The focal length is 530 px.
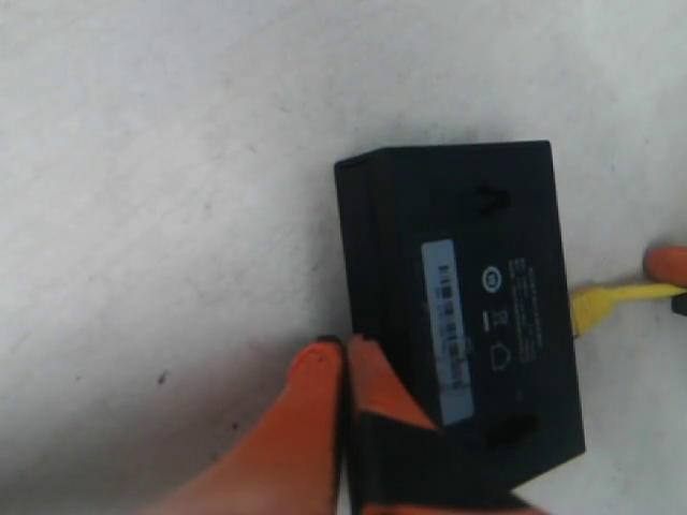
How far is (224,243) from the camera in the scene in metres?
0.12

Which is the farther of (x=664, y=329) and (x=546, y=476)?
(x=664, y=329)

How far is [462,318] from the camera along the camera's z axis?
0.396ft

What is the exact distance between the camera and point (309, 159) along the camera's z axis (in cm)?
13.1

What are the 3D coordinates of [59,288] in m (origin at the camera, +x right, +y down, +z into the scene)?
(-0.054, 0.010, 0.101)

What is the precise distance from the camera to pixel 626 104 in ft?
0.67

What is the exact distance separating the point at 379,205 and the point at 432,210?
0.039ft

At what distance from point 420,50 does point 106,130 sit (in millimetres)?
89

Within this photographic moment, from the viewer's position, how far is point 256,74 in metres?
0.12

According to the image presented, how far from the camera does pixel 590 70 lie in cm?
19.4

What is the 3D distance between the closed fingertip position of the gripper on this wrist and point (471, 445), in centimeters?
3.2

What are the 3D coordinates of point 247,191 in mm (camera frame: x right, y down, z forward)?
(-22, -10, 122)

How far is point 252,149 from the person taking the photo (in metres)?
0.12

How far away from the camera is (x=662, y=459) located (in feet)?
0.68

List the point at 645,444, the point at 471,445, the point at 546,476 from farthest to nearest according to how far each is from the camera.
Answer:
the point at 645,444, the point at 546,476, the point at 471,445

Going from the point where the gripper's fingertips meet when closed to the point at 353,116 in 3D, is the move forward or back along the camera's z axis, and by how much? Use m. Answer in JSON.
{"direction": "forward", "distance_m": 0.019}

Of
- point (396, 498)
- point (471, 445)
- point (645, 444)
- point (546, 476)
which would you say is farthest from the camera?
point (645, 444)

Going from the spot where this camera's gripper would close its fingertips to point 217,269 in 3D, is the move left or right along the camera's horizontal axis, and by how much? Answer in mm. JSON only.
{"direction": "left", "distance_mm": 29}

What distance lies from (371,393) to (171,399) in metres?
0.05

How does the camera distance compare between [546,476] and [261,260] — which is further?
[546,476]

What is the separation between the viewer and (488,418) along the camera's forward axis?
0.12m

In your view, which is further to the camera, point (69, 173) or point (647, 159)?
point (647, 159)

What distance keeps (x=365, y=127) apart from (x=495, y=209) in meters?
0.04

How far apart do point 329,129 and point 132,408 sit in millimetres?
78

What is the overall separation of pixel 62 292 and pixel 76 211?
0.02 m

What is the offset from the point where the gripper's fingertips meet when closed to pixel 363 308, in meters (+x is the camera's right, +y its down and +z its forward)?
(0.004, -0.014, 0.008)

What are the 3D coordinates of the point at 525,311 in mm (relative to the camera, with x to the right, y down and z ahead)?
(46, 19, 132)
